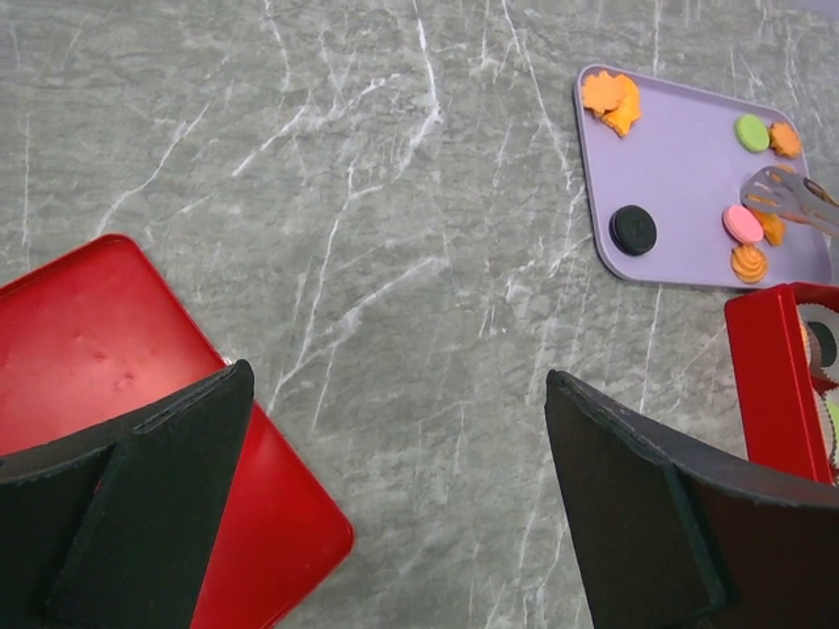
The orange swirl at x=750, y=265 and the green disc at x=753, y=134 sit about 16.8 centimeters from each other.
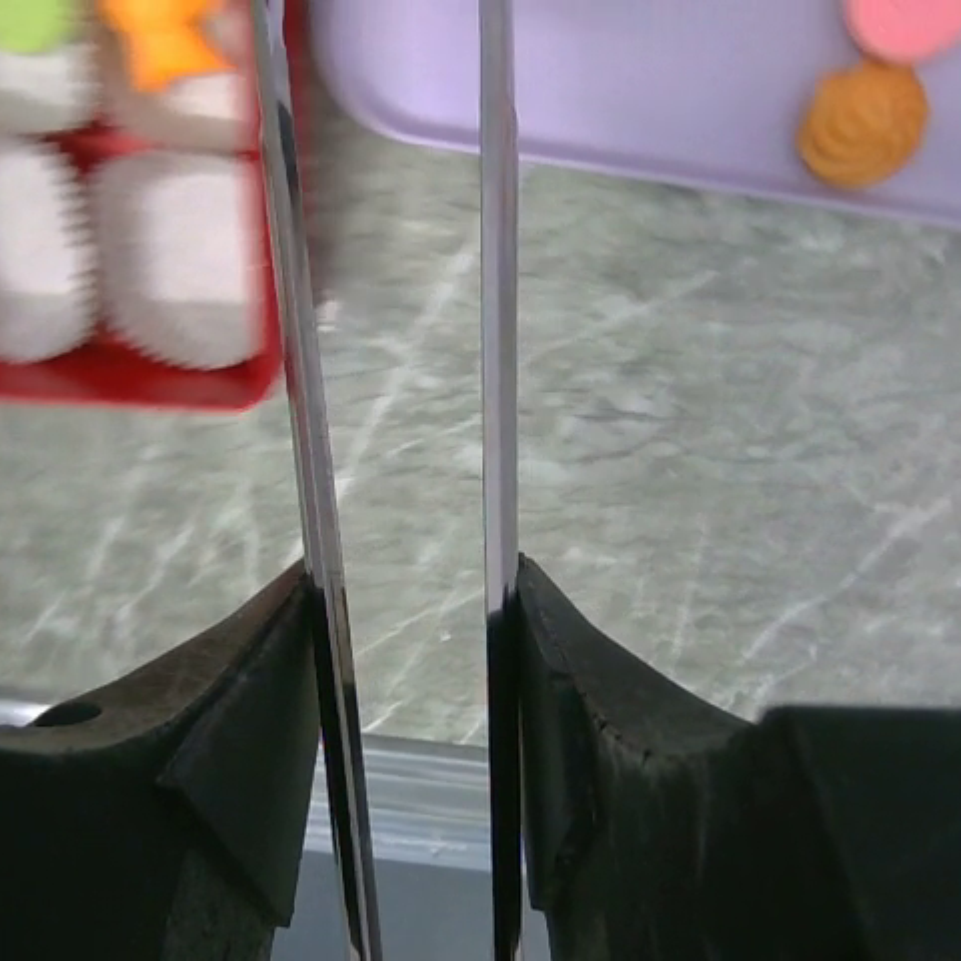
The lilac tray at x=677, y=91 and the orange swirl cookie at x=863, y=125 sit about 6.2 centimeters from each other.
